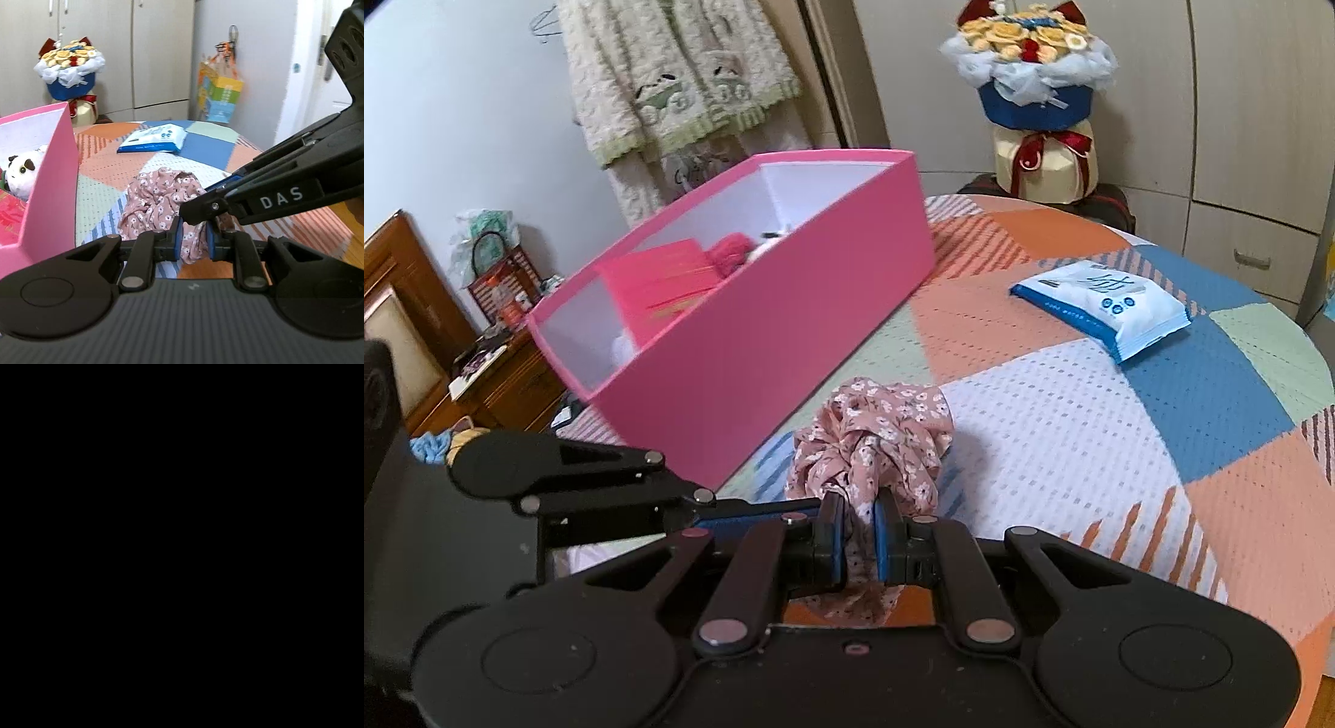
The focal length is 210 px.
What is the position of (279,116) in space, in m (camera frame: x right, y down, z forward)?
(0.340, -0.228, 0.651)

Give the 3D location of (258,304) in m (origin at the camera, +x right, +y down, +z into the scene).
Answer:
(0.022, 0.036, 0.050)

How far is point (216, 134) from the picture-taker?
0.48 metres

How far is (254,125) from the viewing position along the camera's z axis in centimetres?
77.6

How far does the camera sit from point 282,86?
595 mm

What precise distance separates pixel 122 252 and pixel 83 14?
1.01 metres

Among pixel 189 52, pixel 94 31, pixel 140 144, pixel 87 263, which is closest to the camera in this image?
pixel 87 263

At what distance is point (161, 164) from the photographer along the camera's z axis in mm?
348

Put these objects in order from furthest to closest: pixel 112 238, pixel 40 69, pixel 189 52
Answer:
pixel 189 52
pixel 40 69
pixel 112 238

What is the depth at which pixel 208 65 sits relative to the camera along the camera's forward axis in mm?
795

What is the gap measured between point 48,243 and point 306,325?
0.17m

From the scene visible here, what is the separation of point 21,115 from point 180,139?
297 millimetres

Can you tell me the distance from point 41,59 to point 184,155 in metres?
0.64

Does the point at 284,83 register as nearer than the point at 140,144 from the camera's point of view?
No

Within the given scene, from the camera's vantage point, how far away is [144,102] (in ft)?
3.45

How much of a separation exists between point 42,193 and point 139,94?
38.82 inches

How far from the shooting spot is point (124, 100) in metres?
0.98

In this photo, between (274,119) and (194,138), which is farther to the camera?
(274,119)

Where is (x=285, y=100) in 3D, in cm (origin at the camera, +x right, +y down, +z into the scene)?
(34.8, -27.4, 60.6)

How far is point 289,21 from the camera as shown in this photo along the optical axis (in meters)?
0.46

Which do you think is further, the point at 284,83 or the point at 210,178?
the point at 284,83

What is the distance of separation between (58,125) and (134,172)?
0.480ft

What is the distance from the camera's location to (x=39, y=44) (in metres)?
0.59
